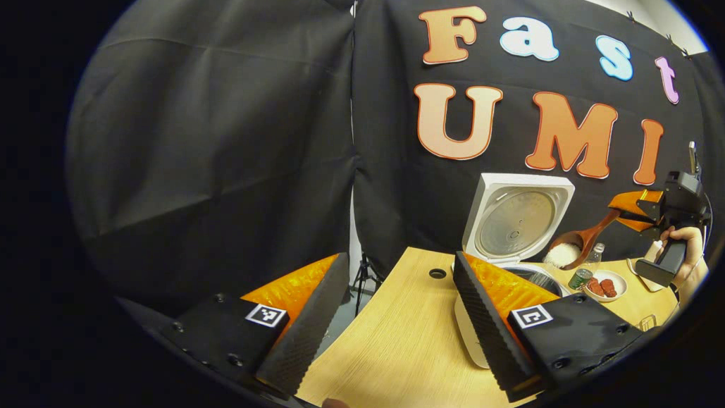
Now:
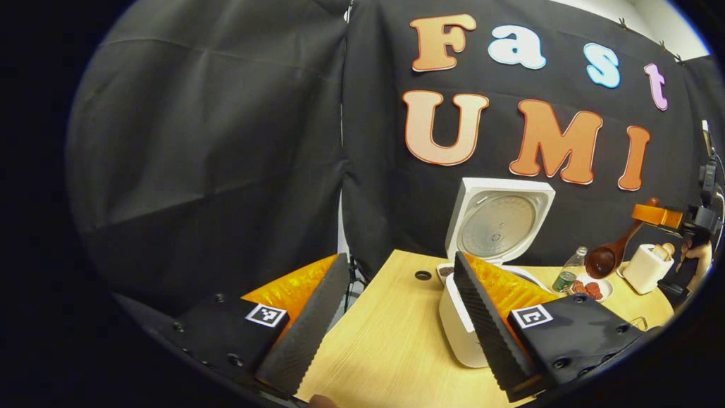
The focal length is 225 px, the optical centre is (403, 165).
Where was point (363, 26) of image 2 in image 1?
[370, 20]
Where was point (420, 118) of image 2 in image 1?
[433, 112]
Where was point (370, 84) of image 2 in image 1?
[380, 78]
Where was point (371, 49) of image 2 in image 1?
[380, 43]
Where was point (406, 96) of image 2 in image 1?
[418, 90]
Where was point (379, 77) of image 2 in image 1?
[389, 71]
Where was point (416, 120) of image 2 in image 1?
[429, 113]
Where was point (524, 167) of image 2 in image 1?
[540, 161]
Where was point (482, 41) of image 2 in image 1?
[493, 33]
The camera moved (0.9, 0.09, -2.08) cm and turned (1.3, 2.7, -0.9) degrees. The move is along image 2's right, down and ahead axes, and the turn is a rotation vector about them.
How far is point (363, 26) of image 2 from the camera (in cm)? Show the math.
Match in image 1: (370, 20)
Lens distortion: too large to triangulate
Estimated depth ≈ 77.1 cm
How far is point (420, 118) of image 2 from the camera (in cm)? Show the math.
Match in image 1: (433, 112)
Lens distortion: too large to triangulate
Estimated depth ≈ 77.5 cm
